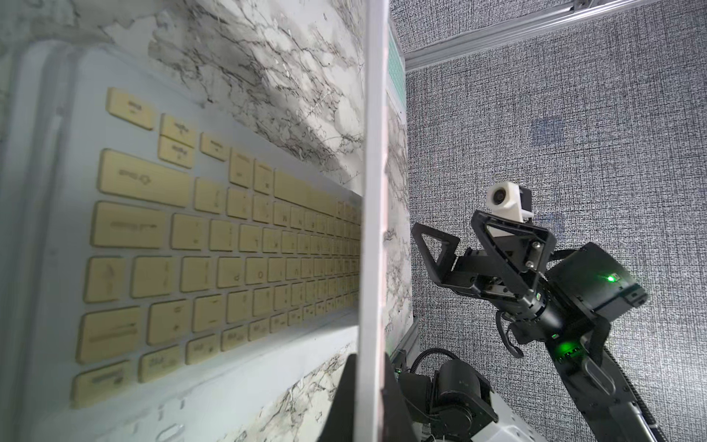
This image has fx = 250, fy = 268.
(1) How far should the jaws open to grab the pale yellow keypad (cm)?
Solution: 1.3 centimetres
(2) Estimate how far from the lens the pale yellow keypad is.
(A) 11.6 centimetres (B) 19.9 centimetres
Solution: A
